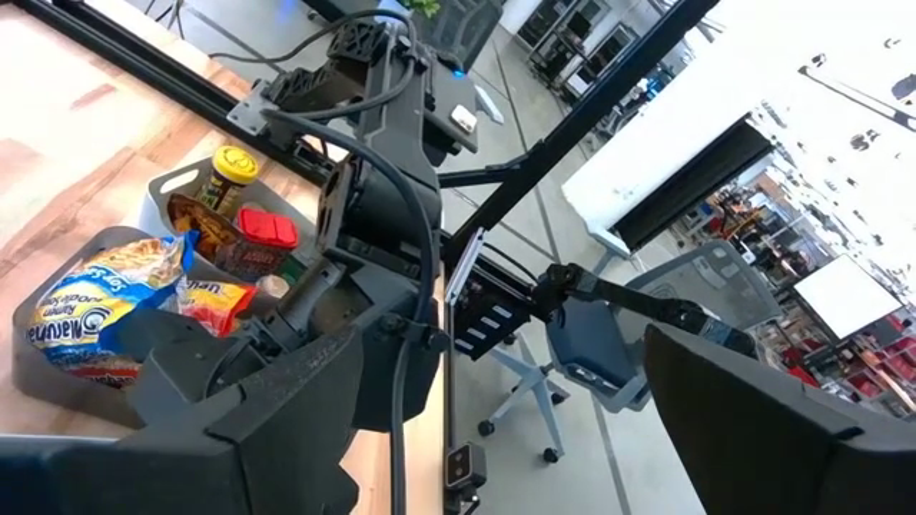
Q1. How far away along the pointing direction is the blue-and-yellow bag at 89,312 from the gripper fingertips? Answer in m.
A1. 0.195

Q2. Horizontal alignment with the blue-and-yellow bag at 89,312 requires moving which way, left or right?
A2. left

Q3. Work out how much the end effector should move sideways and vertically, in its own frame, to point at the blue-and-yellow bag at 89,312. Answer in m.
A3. 0.275 to the left, 0.089 down

